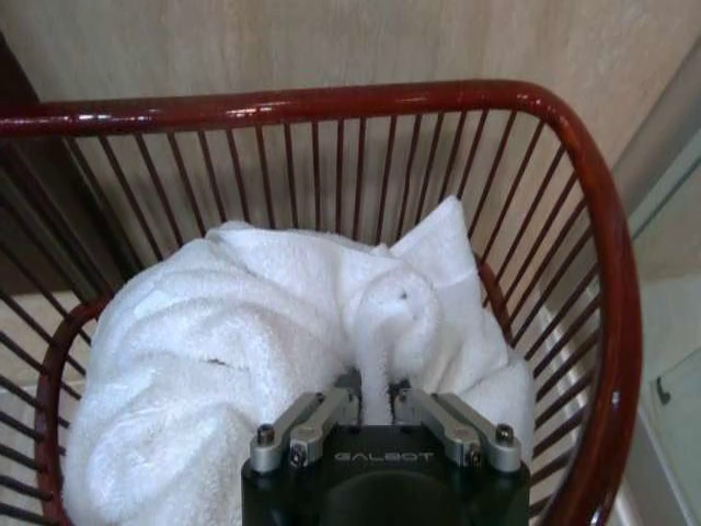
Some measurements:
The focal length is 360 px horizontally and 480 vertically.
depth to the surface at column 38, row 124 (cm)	22.3
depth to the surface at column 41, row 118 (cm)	22.3
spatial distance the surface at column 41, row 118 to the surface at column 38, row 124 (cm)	0.3
